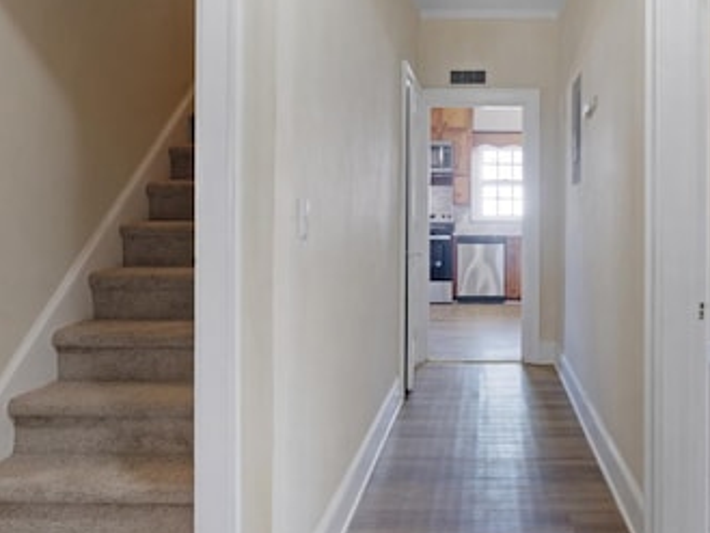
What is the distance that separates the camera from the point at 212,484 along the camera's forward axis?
1.79 meters

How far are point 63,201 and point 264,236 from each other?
141cm

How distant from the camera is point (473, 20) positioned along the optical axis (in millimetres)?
5015

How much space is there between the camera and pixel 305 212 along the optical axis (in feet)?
6.55

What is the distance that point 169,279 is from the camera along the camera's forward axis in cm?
291

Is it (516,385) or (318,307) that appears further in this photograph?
(516,385)

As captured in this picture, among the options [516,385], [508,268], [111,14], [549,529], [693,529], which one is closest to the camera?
[693,529]

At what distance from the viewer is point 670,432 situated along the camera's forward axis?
2.02 meters

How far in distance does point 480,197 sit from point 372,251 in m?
6.44

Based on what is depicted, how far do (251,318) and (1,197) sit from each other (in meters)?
1.22

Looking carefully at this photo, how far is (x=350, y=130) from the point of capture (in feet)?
8.84

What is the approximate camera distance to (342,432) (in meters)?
2.64

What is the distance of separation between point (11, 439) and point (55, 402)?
0.19 meters

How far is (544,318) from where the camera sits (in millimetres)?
5135

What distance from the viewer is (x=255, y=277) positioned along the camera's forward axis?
1755 mm

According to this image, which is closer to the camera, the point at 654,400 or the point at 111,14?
the point at 654,400

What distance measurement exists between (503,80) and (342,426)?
11.1 ft

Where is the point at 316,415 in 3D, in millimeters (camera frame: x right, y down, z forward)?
(-104, 463, 2232)

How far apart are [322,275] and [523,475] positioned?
1.47 m

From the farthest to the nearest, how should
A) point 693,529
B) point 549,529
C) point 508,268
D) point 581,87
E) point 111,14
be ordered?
point 508,268
point 581,87
point 111,14
point 549,529
point 693,529

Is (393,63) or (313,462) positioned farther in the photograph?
(393,63)

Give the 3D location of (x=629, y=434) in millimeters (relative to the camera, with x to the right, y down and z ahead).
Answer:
(1073, 659, 2525)

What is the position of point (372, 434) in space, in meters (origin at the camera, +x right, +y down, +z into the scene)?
(0.11, 0.79, 3.29)
